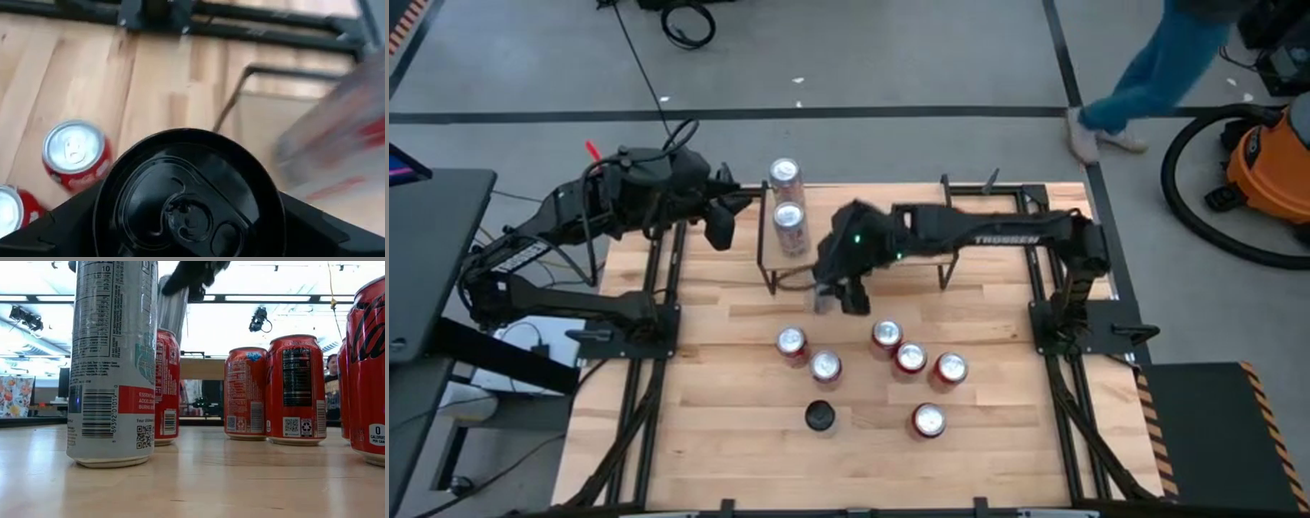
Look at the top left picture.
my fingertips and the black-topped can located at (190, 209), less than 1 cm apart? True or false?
false

